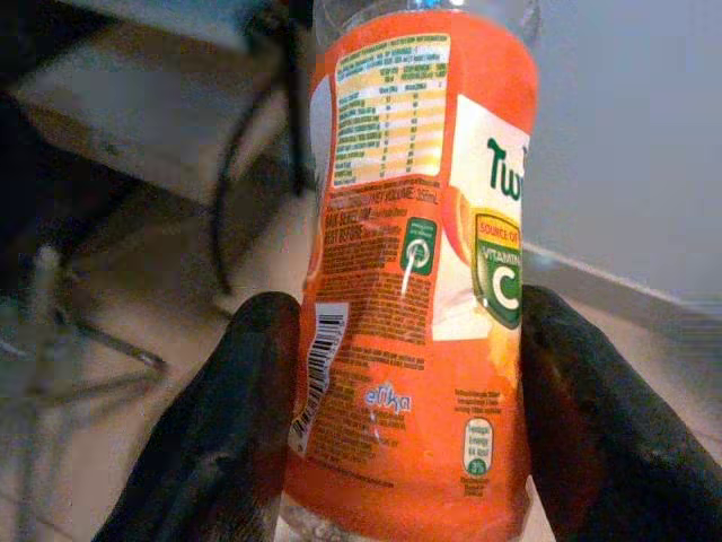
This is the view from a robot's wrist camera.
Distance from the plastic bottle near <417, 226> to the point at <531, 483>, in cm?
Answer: About 4.8 centimeters apart.
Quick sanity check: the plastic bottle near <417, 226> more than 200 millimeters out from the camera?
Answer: no
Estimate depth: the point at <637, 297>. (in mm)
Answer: Somewhere near 810 millimeters.
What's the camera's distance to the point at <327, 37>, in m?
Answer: About 0.093 meters.
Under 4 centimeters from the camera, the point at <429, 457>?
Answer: no
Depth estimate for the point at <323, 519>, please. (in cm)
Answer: About 7.2 centimeters from the camera.
